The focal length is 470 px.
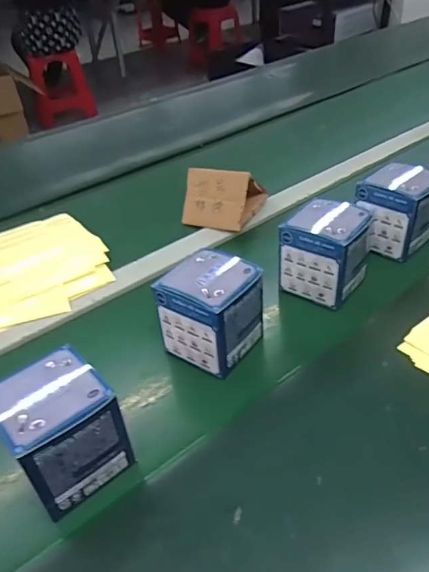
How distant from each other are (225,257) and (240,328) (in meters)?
0.077

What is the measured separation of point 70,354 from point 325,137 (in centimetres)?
179.3

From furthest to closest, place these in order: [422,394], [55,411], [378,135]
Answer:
[378,135] → [422,394] → [55,411]

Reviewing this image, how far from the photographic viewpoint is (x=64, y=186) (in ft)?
2.833

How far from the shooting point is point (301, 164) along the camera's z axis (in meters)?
2.037

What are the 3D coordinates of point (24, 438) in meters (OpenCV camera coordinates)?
(-0.134, 0.107, 0.325)

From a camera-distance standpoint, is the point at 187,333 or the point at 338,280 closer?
the point at 187,333

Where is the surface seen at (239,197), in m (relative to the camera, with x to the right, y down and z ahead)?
(0.036, -0.127, 0.685)

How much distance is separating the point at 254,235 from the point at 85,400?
0.437m

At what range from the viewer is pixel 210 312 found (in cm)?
42.9

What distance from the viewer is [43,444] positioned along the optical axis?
32.4 centimetres

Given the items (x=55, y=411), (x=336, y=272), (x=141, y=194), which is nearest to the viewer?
(x=55, y=411)

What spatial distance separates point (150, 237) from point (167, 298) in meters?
0.689

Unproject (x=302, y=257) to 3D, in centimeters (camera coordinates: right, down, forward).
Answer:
(10.0, -3.2, 53.8)

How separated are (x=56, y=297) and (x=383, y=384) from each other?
1.303 ft

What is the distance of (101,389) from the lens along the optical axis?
357mm

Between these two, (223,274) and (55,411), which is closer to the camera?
(55,411)

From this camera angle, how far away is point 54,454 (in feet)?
1.096

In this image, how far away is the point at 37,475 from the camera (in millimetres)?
335

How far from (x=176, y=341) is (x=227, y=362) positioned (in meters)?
0.059

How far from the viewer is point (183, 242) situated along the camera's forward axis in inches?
27.26

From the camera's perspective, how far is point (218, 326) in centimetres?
43.7
